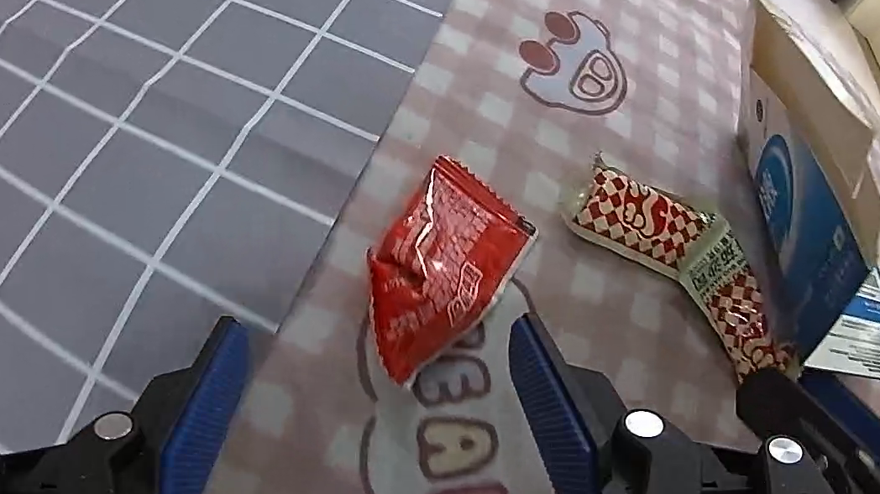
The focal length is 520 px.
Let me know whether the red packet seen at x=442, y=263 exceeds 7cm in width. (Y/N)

N

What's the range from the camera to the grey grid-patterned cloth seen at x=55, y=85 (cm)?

14.8cm

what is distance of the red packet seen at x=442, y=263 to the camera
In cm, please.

13.2cm

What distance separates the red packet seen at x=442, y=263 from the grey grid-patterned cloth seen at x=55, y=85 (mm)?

137mm

